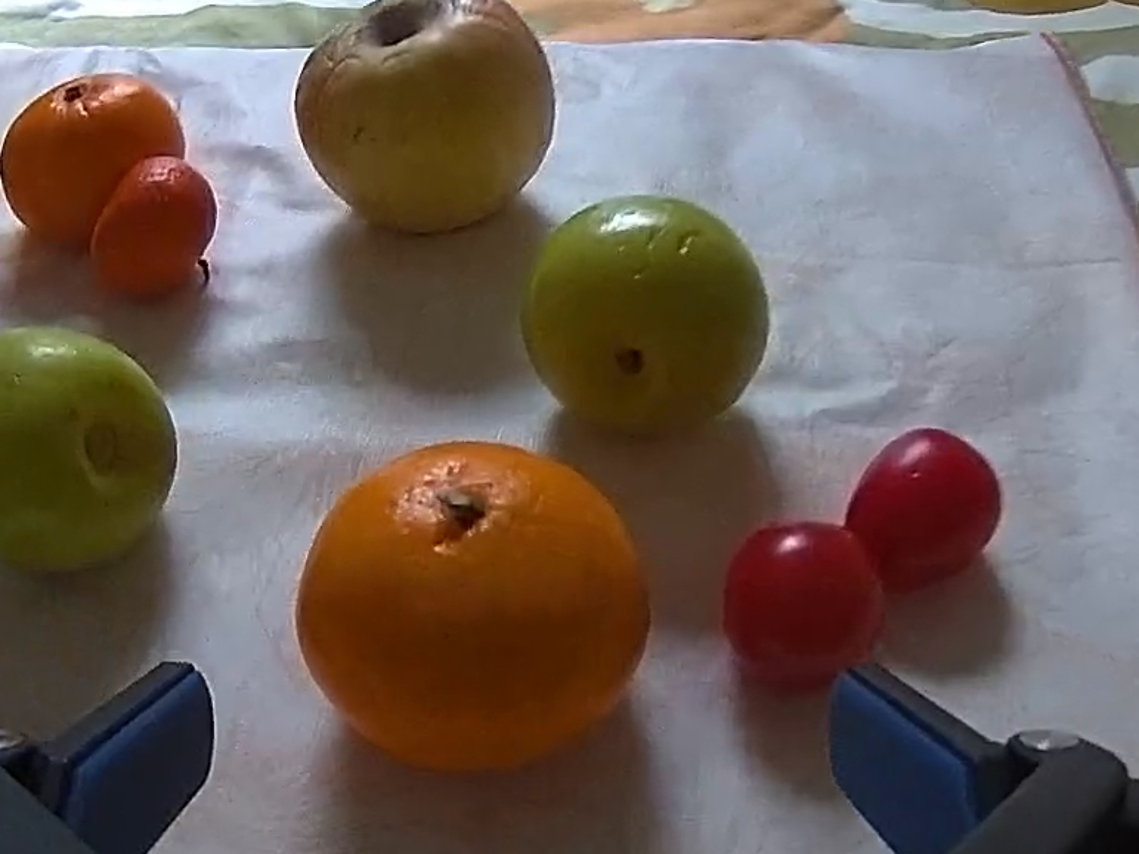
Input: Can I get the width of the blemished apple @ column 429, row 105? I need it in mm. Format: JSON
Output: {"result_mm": 69}
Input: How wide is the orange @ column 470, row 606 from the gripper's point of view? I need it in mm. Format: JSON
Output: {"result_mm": 59}
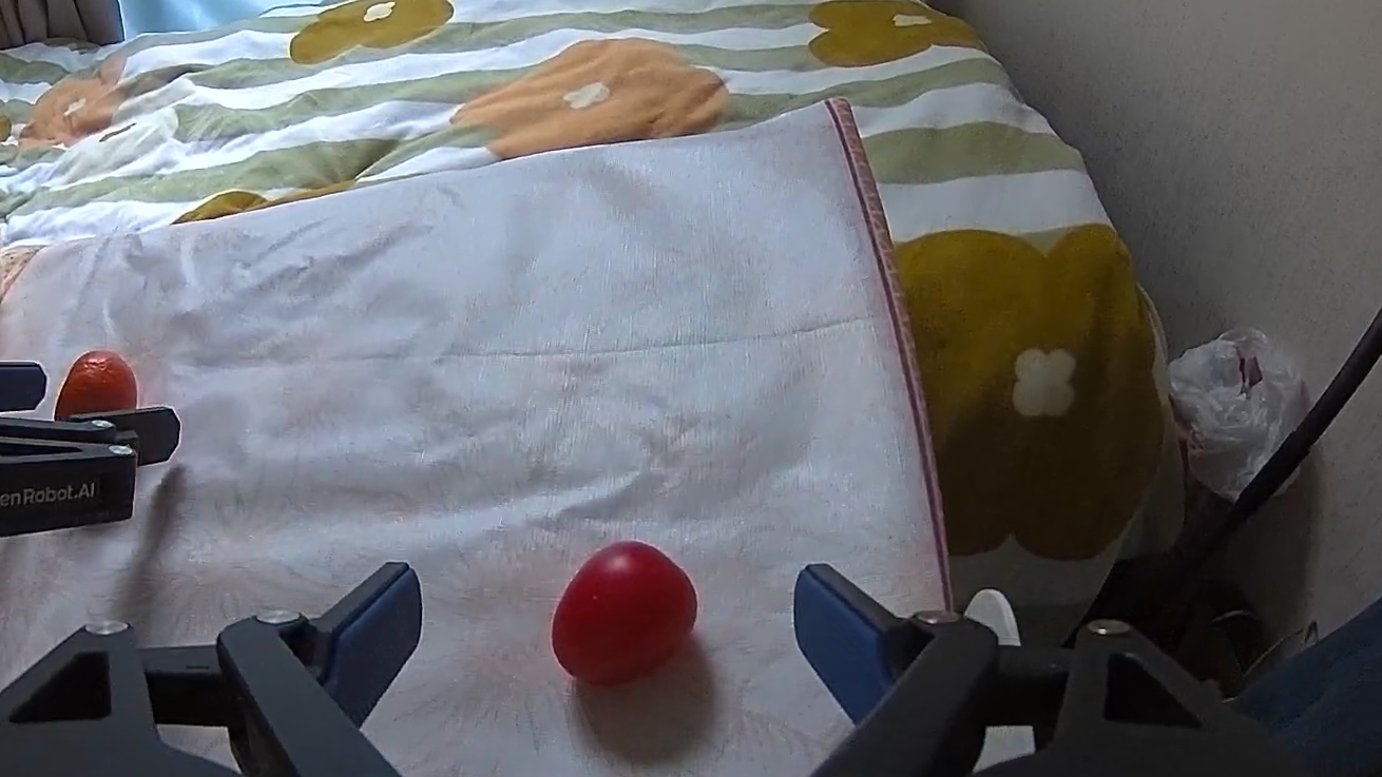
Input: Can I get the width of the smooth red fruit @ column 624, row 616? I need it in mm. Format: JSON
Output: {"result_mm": 36}
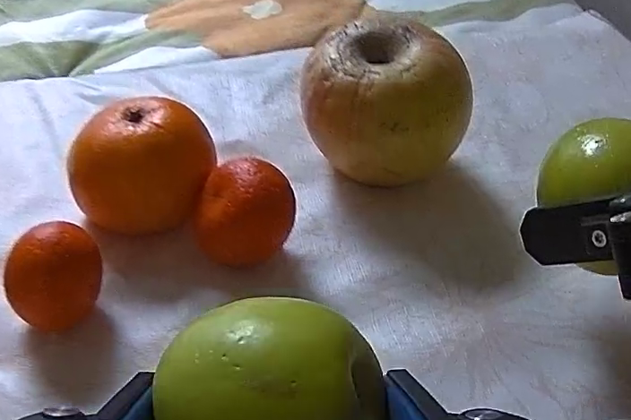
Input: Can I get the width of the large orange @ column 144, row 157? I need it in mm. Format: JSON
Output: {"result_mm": 52}
